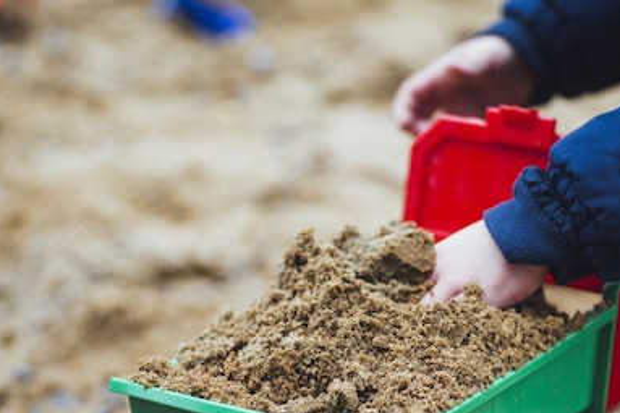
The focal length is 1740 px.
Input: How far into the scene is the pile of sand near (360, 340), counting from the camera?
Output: 86.3 centimetres.
